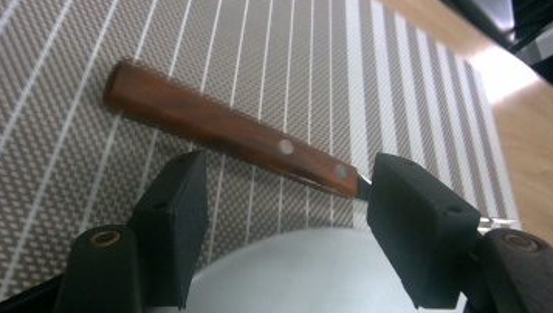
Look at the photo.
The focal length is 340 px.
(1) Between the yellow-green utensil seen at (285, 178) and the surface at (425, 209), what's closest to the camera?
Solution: No yellow-green utensil in view, so I can't say.
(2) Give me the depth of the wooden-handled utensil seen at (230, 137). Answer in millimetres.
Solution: 122mm
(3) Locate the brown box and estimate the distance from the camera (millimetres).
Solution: I don't see any brown box in this image.
